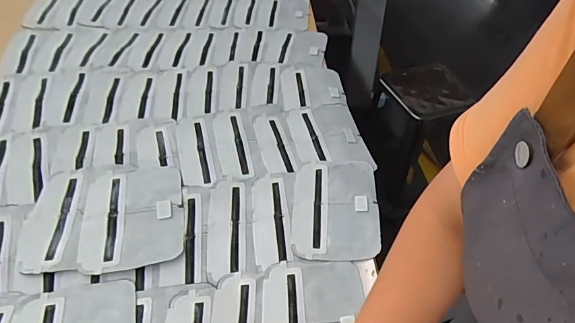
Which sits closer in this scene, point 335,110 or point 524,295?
point 524,295

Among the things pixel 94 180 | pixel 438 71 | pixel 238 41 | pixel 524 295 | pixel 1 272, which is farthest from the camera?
pixel 438 71

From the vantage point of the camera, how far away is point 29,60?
2.974ft

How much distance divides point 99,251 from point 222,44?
572 millimetres

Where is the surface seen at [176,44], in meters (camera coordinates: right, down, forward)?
(-0.246, -0.265, 1.001)

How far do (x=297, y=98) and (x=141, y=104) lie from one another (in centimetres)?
28.9

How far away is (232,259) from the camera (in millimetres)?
568

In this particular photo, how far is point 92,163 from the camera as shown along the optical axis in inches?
27.78

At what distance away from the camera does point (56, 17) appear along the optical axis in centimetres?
106.0

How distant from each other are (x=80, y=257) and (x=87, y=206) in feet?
0.29

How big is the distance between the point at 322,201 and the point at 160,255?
24.0 centimetres

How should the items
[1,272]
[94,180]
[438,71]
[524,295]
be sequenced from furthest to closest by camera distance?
[438,71] → [94,180] → [1,272] → [524,295]

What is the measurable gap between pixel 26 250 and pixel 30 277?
4.4 centimetres

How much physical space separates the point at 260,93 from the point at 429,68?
2.584ft

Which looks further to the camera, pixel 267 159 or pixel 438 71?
pixel 438 71

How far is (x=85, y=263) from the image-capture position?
1.837ft

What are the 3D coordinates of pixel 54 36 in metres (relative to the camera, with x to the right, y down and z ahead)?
(-0.505, -0.273, 1.004)

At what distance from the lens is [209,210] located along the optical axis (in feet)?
2.08

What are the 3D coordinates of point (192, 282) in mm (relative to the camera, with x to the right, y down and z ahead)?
(-122, 159, 549)

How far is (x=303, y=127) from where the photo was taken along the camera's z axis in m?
0.76

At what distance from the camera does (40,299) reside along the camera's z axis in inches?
20.80

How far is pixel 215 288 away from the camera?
53.8cm

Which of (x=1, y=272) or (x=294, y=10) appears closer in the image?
(x=1, y=272)
